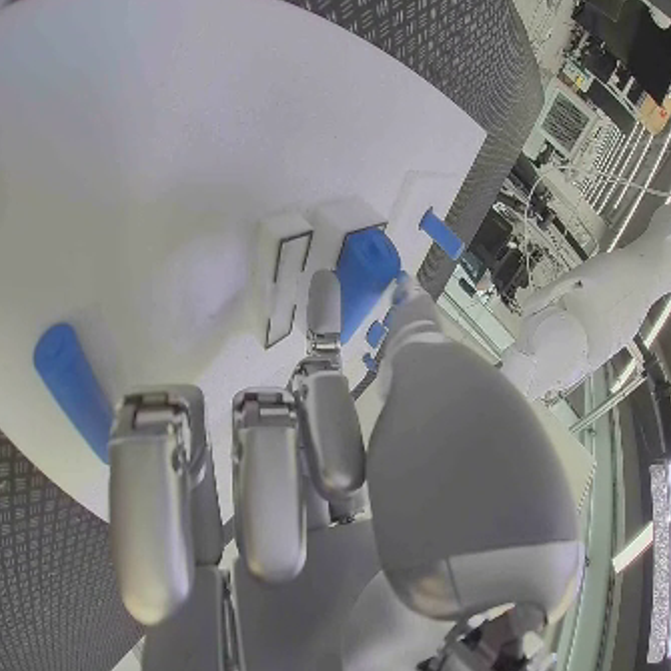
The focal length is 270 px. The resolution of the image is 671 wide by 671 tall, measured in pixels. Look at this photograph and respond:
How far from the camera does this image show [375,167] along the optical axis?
146mm

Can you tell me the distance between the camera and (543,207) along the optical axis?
0.569 metres

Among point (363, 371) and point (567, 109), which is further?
point (567, 109)

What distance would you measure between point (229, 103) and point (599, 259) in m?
0.424

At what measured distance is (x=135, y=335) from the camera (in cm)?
8.8

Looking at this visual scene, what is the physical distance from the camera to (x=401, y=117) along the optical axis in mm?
134

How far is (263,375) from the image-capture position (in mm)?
186

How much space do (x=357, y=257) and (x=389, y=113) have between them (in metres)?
0.067

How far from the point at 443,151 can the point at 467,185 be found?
146 millimetres

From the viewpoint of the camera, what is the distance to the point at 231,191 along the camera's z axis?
0.297 feet

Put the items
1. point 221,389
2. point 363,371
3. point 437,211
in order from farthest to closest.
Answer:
point 363,371 > point 437,211 > point 221,389

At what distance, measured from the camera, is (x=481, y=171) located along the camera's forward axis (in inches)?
12.71

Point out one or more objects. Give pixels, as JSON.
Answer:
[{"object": "loose blue cylinder", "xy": [75, 385]}]

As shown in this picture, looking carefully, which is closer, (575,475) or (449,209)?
(449,209)

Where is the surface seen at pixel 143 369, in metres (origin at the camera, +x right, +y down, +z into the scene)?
(-0.082, 0.010, 0.099)

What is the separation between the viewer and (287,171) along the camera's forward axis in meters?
0.104

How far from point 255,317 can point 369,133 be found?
9.7 centimetres

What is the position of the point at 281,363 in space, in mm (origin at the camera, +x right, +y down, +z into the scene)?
(-40, 16, 196)
